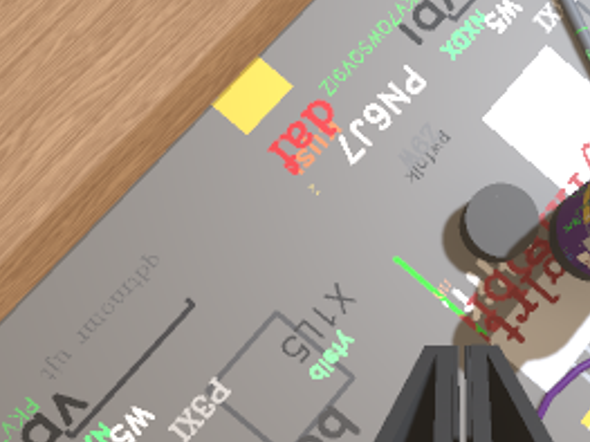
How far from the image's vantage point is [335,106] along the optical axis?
0.456 meters

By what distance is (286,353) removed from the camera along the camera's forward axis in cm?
43.0

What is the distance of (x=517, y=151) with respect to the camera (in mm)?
452

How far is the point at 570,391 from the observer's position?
0.427m

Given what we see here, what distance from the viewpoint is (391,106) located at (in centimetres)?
45.6

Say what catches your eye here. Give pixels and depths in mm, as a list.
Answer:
- cap (499, 223): 427 mm

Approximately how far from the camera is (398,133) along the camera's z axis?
0.453 metres

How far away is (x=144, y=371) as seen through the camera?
16.86 inches
